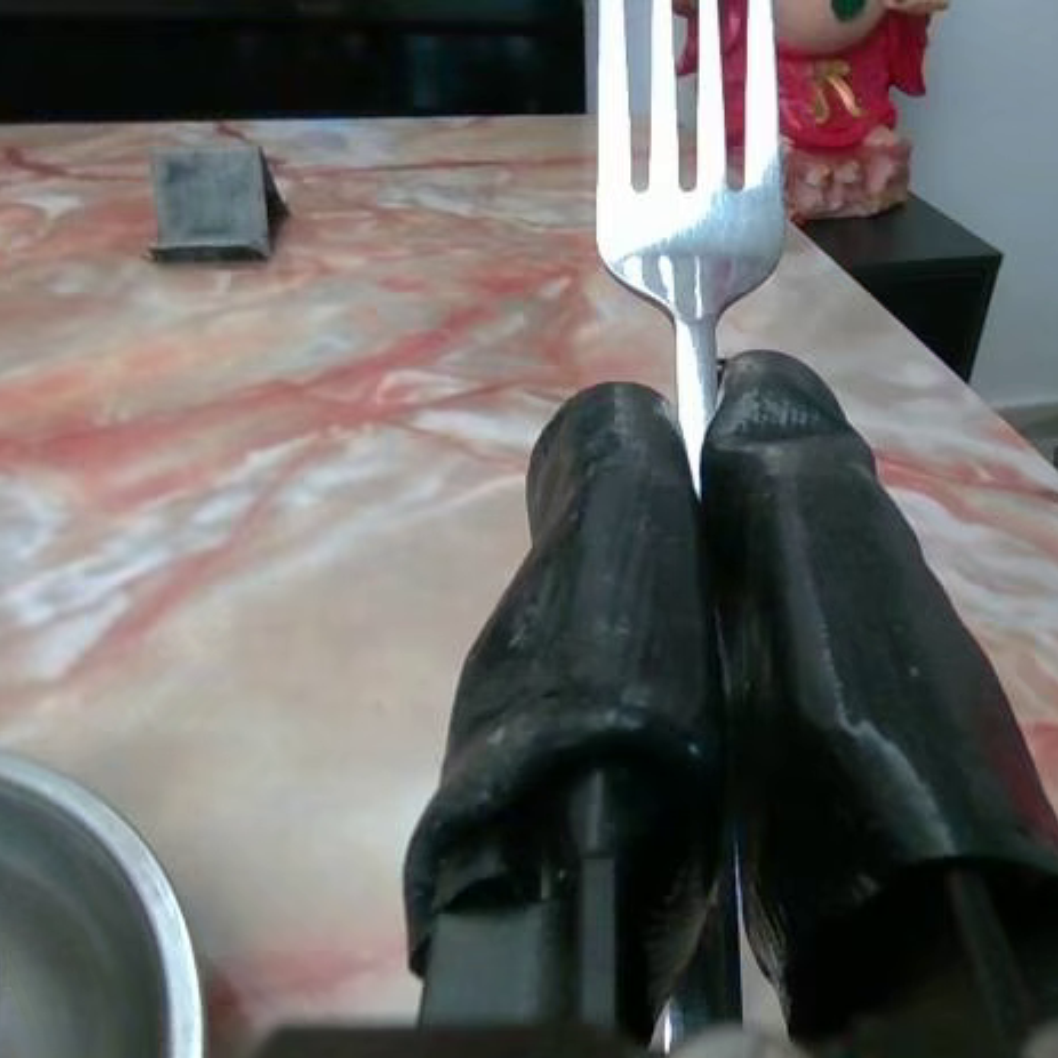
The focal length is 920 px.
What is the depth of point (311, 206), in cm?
59.6
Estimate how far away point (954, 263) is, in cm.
103.1
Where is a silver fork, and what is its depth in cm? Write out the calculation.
Location: (693, 250)
Opposite edges: (599, 244), (782, 244)
Apparent size = 782 − 599 = 183 px
True size ≈ 2.3 cm
Depth = focal length × true size ÷ apparent size = 920 × 2.3 ÷ 183 = 11.6 cm
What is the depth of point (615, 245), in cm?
11.6
